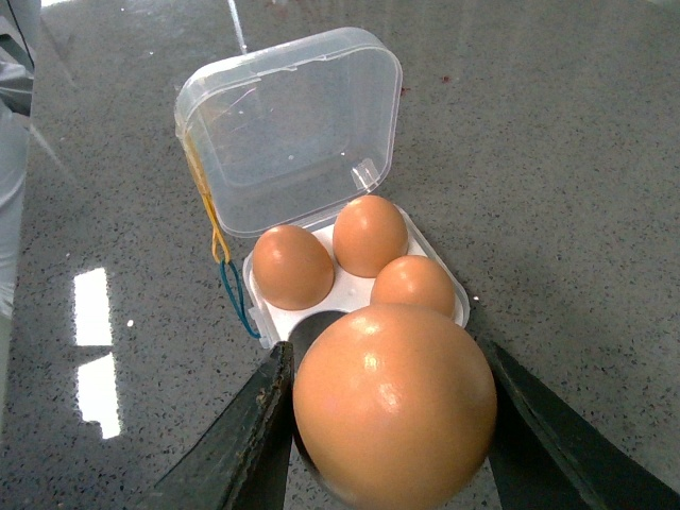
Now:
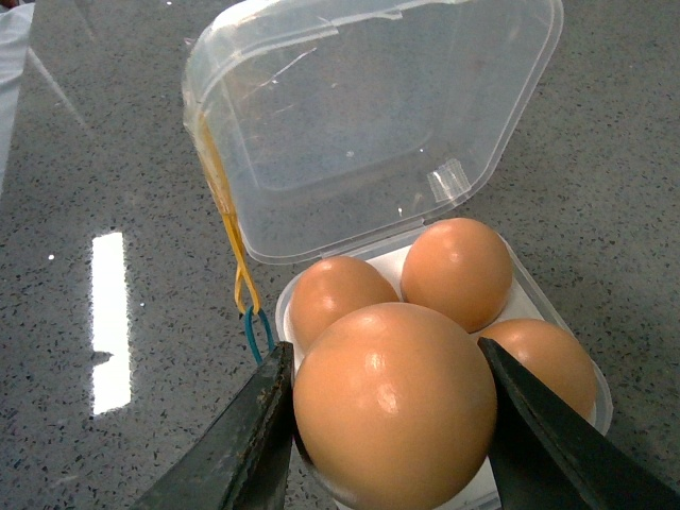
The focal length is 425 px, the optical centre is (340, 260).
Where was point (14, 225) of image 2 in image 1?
[35, 233]
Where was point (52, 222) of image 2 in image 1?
[66, 229]
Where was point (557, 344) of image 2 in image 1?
[425, 267]
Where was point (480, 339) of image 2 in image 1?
on the gripper
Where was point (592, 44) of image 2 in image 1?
[494, 71]
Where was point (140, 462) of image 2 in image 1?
[148, 389]
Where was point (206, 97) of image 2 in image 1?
[189, 119]
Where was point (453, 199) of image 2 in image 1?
[367, 187]
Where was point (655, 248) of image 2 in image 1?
[528, 218]
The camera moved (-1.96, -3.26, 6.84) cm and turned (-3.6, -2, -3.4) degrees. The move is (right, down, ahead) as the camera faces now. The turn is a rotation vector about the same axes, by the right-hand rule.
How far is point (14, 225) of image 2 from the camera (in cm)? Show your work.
Same point in image 1: (35, 233)
Lens distortion: small
Without the rotation = (35, 233) rotated by (3.6, 2, 3.4) degrees = (58, 190)
Shift in x = 58 − 14 = 44 px
Pixels from centre = 58 − 340 = -282 px
Depth = (focal length × move right − pixels from centre × move ahead) / shift = (425 × (-1.96) − (-282) × 6.84) / 44 = (-833 − (-1928.88)) / 44 = 1095.88 / 44 = 24.9 cm
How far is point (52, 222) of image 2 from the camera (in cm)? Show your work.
Same point in image 1: (66, 229)
Lens distortion: small
Without the rotation = (66, 229) rotated by (3.6, 2, 3.4) degrees = (88, 187)
Shift in x = 88 − 52 = 36 px
Pixels from centre = 88 − 340 = -252 px
Depth = (focal length × move right − pixels from centre × move ahead) / shift = (425 × (-1.96) − (-252) × 6.84) / 36 = (-833 − (-1723.68)) / 36 = 890.68 / 36 = 24.7 cm
